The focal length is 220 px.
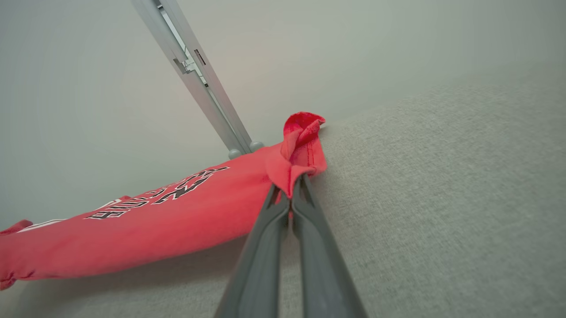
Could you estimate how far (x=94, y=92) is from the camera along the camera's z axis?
51.2 centimetres

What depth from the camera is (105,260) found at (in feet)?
0.515

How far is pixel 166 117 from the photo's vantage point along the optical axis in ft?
1.841

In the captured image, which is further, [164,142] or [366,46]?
[164,142]

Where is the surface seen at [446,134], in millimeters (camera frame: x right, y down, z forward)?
(158, -22, 206)

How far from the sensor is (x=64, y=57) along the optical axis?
46.3cm

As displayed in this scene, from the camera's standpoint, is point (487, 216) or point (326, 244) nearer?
point (326, 244)

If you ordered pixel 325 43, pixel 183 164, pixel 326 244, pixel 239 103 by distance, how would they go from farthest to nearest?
pixel 183 164 → pixel 239 103 → pixel 325 43 → pixel 326 244

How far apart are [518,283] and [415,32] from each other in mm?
552

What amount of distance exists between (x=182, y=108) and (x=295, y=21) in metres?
0.339

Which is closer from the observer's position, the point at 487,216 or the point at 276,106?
the point at 487,216

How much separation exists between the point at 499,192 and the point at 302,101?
0.463 m

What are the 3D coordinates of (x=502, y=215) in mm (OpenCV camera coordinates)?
(141, 37, 134)

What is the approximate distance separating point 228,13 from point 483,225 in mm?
522

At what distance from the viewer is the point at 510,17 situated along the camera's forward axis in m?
0.477

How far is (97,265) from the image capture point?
158mm

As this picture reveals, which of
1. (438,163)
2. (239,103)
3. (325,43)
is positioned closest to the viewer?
(438,163)

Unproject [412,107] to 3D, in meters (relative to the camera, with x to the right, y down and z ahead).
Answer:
(0.163, -0.063, 0.270)

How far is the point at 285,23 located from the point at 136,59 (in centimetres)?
34.2

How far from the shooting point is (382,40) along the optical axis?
495mm

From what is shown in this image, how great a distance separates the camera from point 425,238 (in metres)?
0.140

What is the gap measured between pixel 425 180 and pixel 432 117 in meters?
0.102

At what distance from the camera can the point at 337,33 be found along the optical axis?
18.93 inches
